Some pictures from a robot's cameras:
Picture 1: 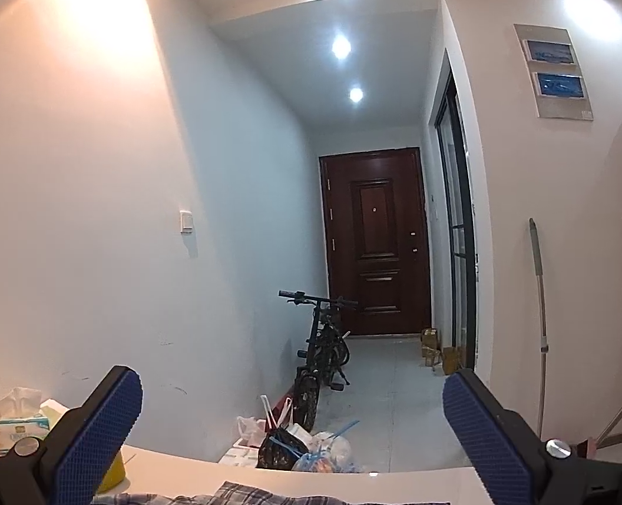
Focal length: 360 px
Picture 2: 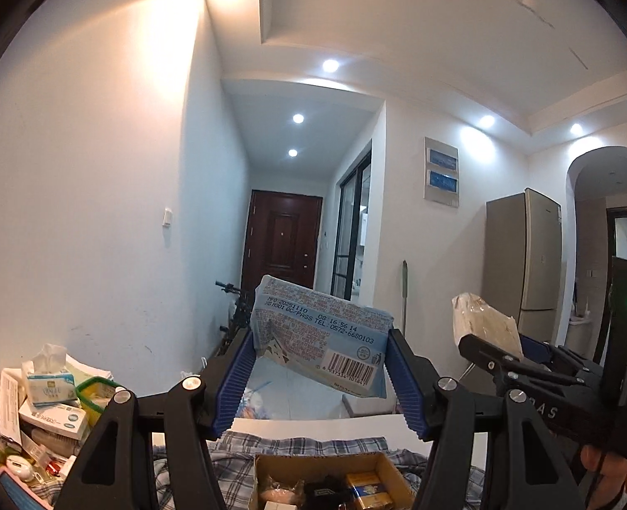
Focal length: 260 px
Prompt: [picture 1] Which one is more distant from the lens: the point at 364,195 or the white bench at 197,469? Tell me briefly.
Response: Looks like the point at 364,195.

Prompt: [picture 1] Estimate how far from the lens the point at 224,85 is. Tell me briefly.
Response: Approximately 6.1 feet.

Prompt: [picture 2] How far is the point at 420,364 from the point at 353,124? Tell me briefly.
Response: approx 8.1 feet

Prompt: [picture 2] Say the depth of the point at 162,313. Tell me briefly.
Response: About 4.0 feet.

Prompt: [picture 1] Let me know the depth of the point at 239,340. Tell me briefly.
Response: Depth: 6.2 feet.

